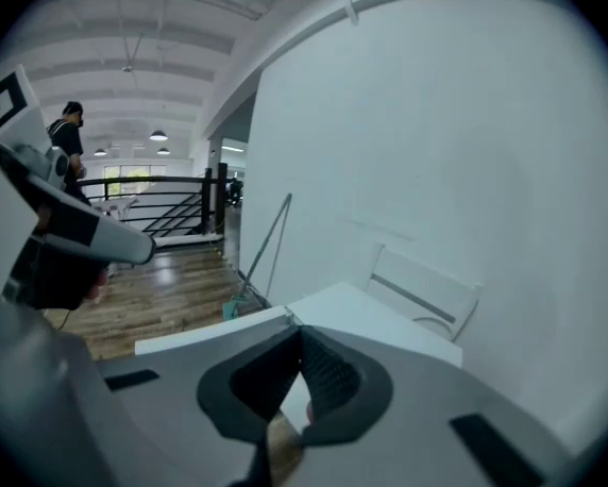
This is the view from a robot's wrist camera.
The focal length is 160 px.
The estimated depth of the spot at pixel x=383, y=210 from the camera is 52.0 centimetres.
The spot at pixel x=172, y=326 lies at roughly 97.6 centimetres from the camera.
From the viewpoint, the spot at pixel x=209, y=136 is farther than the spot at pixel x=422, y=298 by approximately 278.5 centimetres.
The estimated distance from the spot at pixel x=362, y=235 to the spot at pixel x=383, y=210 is 12.1 centimetres.
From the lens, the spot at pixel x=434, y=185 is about 38.8 centimetres away.
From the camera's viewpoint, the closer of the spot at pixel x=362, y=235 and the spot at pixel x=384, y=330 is the spot at pixel x=384, y=330.
